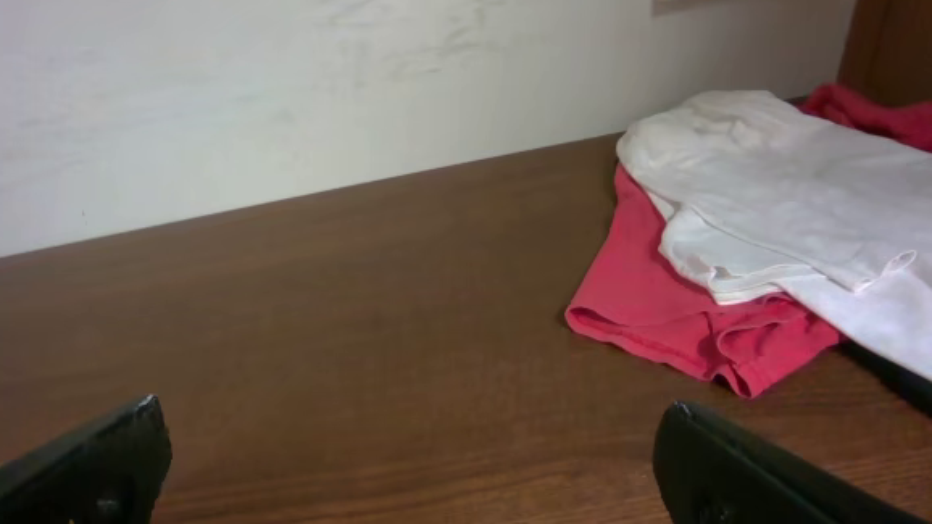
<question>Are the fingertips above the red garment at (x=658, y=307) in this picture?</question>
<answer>no</answer>
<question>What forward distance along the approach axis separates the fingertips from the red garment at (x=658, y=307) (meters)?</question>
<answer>0.225</answer>
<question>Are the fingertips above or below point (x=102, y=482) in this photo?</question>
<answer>above</answer>
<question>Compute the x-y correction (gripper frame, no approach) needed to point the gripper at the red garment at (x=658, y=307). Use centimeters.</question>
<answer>16.3 to the right and 11.9 down</answer>
